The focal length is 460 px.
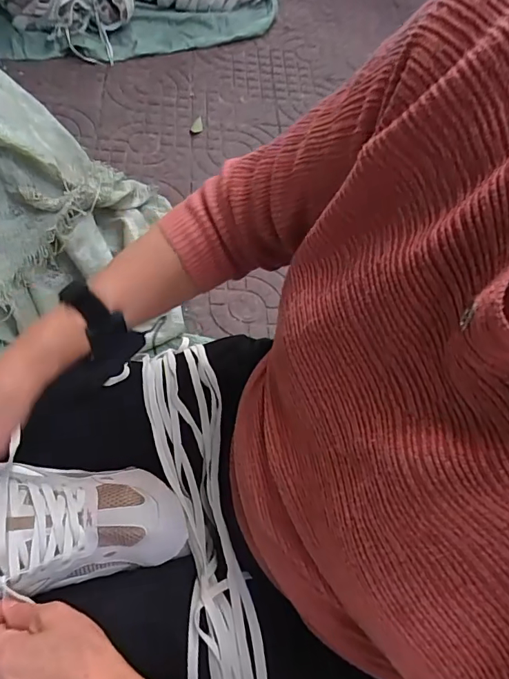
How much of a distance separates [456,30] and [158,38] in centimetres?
144.6

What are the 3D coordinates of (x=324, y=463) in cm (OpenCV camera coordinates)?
(3.8, 7.4, 27.6)

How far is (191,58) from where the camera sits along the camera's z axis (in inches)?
54.76

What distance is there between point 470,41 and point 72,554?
0.428 m

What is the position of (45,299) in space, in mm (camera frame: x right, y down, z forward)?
(-380, -68, 785)

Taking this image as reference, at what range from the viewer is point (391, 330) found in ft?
0.792

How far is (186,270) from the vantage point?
39.5cm

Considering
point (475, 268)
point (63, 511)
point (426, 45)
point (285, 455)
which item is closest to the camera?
point (475, 268)

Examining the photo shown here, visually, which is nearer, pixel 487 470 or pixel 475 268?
pixel 487 470

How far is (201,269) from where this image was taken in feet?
1.325

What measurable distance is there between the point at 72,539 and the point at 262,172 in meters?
0.336

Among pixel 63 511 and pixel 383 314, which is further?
pixel 63 511

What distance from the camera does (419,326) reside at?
23.3 cm

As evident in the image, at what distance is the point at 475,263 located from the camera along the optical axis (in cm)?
21.3

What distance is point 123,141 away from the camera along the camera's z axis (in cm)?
118.4

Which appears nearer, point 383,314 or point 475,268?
point 475,268

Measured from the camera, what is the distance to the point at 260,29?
1.503 metres

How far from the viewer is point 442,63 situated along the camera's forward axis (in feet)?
0.764

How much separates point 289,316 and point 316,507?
0.120 m

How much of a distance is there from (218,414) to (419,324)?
0.905 ft

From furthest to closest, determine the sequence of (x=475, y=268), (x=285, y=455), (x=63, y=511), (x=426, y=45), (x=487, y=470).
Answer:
(x=63, y=511) → (x=285, y=455) → (x=426, y=45) → (x=475, y=268) → (x=487, y=470)

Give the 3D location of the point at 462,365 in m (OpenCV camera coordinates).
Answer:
(0.084, 0.012, 0.208)

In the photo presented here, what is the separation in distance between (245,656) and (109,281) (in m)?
0.319
